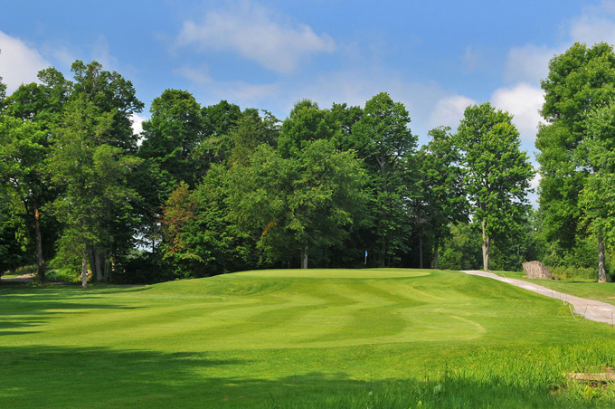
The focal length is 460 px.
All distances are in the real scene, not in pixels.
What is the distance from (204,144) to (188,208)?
16.4 m

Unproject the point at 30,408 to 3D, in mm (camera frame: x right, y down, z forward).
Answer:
(-3515, 2586, 5844)

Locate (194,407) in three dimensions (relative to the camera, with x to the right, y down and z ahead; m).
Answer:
(-1.52, 2.74, 6.21)

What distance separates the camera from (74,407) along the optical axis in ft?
19.6

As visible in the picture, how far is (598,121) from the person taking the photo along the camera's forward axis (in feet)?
113

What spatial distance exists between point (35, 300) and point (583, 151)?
40861mm

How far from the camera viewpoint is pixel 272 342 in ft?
38.9

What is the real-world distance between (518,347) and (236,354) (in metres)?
6.73

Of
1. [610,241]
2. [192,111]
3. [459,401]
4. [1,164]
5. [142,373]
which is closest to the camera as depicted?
[459,401]

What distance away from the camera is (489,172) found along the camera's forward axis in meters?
56.4

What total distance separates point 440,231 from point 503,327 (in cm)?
5189

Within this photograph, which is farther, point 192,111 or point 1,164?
point 192,111

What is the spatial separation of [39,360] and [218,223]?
45.4 metres

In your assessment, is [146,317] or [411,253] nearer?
[146,317]

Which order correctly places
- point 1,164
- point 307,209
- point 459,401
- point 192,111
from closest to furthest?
1. point 459,401
2. point 1,164
3. point 307,209
4. point 192,111

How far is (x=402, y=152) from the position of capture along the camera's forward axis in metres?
67.1

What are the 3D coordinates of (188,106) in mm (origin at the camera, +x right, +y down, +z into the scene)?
(-17437, -14387, 67562)

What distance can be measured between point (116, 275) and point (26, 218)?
11433 mm

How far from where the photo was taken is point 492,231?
55.5m

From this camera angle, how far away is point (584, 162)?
127 feet

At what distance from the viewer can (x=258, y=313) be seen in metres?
18.5

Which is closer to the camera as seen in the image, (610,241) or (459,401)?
(459,401)

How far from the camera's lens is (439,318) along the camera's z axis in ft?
57.5
